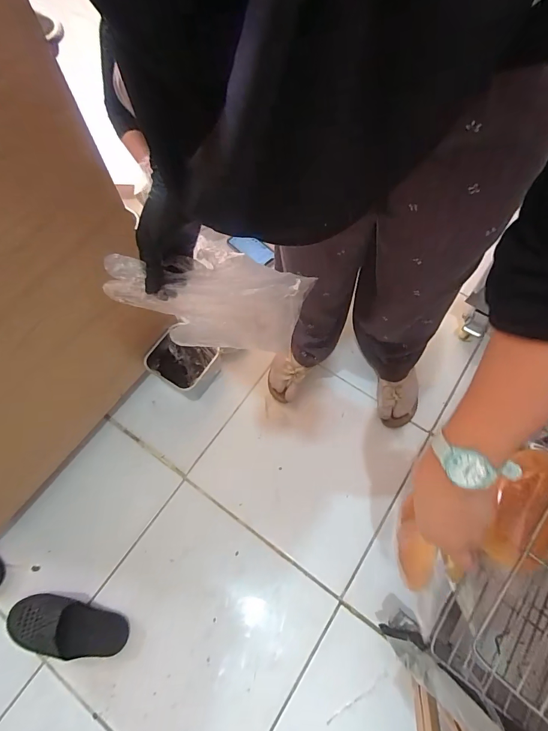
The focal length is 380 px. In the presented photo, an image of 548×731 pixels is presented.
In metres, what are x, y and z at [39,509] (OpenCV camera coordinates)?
(-0.513, 0.316, 0.823)

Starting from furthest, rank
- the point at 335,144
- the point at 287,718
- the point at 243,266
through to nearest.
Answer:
the point at 287,718 → the point at 243,266 → the point at 335,144

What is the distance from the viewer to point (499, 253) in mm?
278

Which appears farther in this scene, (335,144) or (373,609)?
(373,609)

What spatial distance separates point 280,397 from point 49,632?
2.049ft

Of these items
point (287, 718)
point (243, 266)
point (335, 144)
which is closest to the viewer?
point (335, 144)

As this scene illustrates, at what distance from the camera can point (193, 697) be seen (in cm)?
67.2

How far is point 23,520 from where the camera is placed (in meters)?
0.81

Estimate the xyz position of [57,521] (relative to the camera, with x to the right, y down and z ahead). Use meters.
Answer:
(-0.470, 0.337, 0.815)

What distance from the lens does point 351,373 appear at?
3.066 feet

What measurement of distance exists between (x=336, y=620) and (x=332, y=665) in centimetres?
7.1

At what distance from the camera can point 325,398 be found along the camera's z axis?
2.978ft

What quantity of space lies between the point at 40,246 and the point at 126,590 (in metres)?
0.66

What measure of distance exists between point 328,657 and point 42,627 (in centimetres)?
52.6

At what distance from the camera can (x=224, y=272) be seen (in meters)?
0.45

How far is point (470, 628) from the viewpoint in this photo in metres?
0.46

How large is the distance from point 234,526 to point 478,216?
71.1 cm

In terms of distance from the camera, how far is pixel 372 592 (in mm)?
742

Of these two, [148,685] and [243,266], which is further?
[148,685]

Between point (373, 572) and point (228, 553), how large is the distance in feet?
0.97

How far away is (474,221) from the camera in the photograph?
1.531 ft

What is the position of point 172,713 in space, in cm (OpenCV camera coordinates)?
(-17.8, 61.0, 65.9)

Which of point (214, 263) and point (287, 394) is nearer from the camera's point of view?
point (214, 263)
